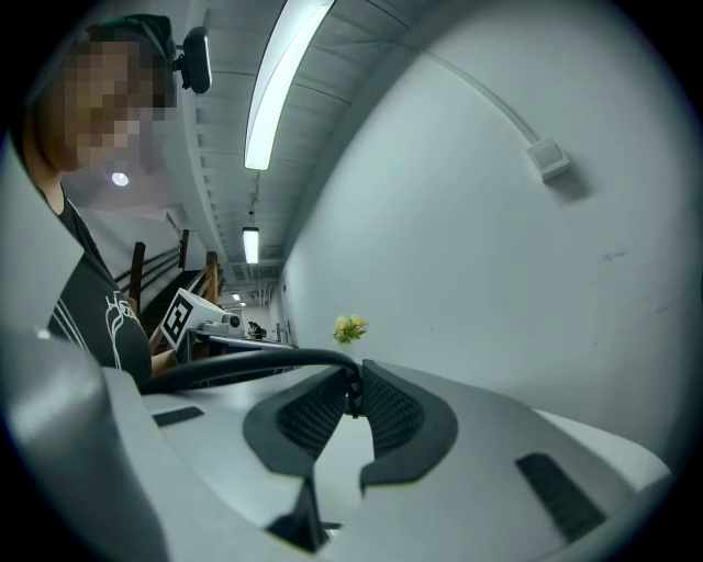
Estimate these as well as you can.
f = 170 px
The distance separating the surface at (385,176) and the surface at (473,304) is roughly 69.5 cm.
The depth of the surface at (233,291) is 327.1 cm.
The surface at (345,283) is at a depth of 112.0 cm.
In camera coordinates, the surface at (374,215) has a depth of 83.0 cm.
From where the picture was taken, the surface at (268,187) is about 162.2 cm away.
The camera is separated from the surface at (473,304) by 44.9 cm.
